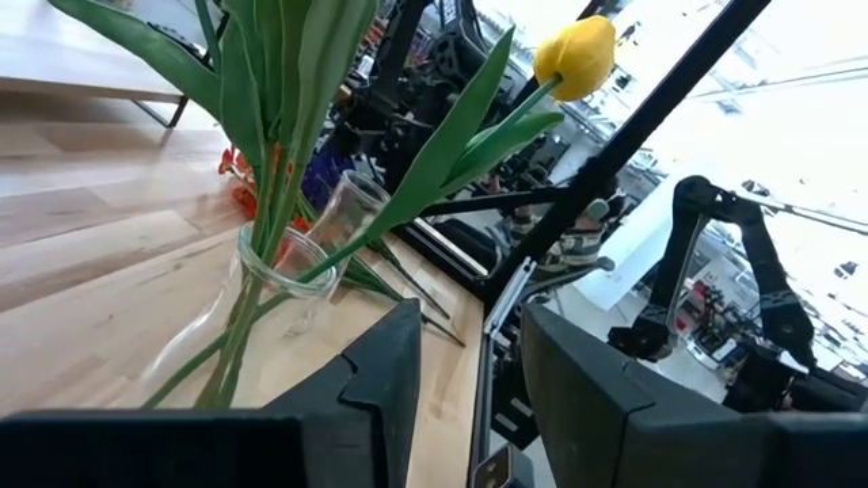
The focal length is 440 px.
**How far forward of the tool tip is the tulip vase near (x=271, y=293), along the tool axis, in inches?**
2.8 inches

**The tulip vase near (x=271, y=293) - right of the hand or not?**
no

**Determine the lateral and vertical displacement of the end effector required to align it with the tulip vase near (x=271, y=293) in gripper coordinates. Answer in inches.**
left by 3.2 inches, down by 1.0 inches

